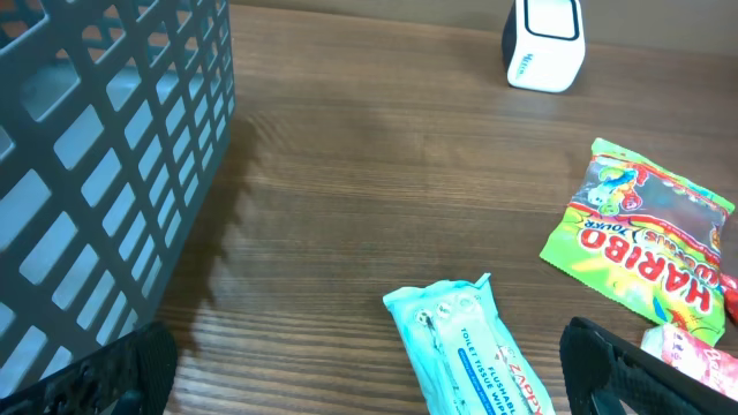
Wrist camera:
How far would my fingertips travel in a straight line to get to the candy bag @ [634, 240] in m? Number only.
0.330
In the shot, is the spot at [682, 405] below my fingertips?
yes
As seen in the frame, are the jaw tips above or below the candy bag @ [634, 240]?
below
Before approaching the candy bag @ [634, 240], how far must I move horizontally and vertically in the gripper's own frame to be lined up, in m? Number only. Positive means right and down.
[0.233, 0.098]
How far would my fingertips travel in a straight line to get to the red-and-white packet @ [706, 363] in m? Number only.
0.287
